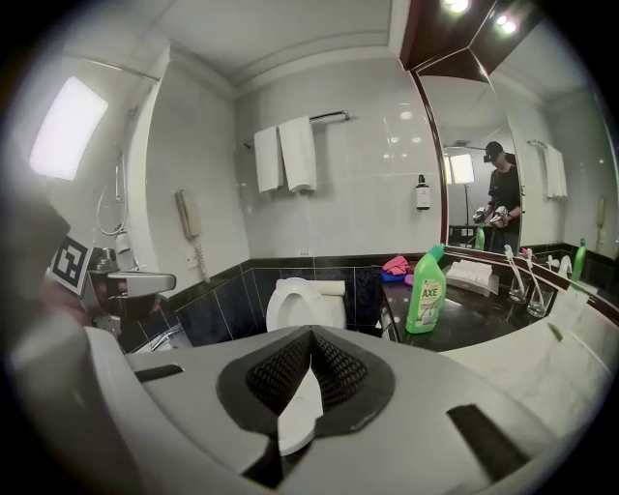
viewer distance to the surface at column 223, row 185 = 74.6cm.
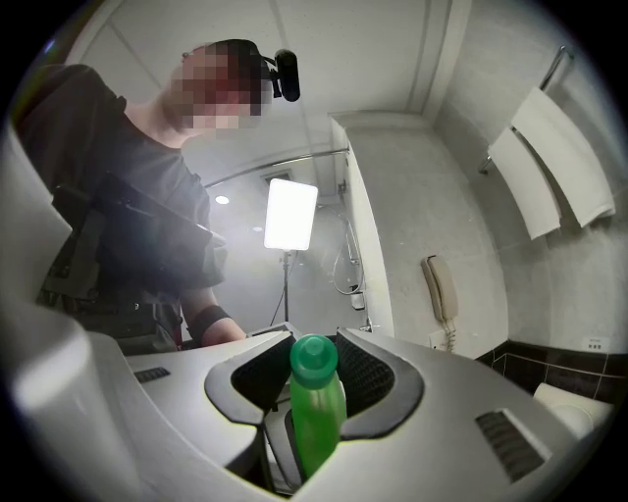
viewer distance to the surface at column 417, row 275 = 44.7cm.
